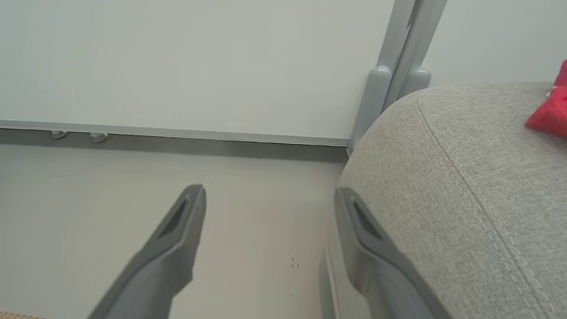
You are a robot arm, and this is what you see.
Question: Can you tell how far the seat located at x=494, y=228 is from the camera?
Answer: ~0.196 meters

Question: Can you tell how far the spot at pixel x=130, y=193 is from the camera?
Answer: ~0.604 meters

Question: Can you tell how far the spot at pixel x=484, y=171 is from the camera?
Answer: ~0.225 meters

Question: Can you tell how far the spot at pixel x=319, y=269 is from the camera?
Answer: ~0.525 meters

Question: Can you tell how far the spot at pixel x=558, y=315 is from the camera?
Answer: ~0.155 meters

